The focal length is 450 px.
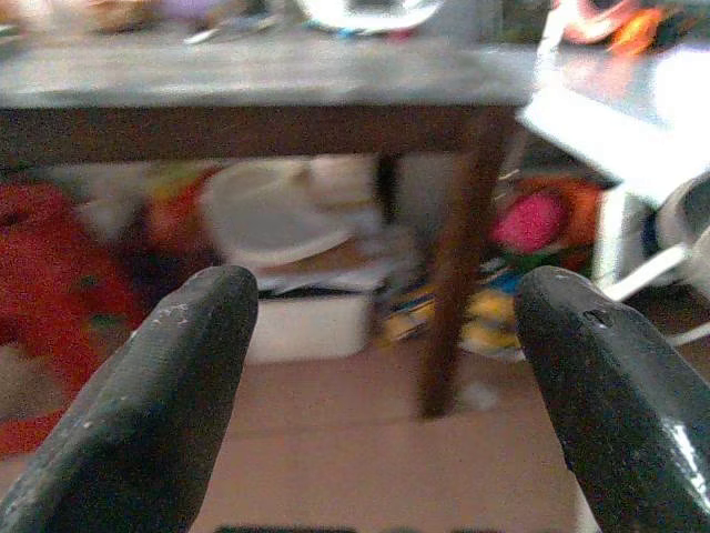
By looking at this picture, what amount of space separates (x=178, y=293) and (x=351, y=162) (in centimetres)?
100.8

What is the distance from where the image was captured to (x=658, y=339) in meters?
0.068

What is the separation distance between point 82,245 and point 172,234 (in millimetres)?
249

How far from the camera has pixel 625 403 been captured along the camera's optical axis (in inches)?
2.44

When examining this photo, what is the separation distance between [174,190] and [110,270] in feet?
0.807

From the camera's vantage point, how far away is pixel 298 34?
30.82 inches

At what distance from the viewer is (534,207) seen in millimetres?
1026

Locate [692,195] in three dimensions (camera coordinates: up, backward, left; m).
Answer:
(0.058, -0.381, -0.284)

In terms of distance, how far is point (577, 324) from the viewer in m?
0.075

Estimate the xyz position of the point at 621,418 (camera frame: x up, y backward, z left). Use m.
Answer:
(-0.021, -0.062, -0.037)

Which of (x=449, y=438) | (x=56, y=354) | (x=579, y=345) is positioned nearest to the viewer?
(x=579, y=345)

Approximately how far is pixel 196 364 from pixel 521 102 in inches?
22.53

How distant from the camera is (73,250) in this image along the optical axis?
32.00 inches

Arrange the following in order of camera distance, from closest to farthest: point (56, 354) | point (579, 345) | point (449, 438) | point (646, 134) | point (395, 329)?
point (579, 345)
point (646, 134)
point (56, 354)
point (449, 438)
point (395, 329)

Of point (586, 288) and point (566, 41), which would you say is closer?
point (586, 288)

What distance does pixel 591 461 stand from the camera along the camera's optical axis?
0.229 feet

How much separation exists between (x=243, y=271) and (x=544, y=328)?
6.1 centimetres

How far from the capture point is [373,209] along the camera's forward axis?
1104 millimetres

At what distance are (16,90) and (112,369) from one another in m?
0.558

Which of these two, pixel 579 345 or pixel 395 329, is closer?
pixel 579 345

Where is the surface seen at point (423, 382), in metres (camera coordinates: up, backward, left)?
(-0.238, -0.911, -0.130)

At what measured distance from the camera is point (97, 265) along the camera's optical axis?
87.0cm

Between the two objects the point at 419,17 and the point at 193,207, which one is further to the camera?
the point at 193,207
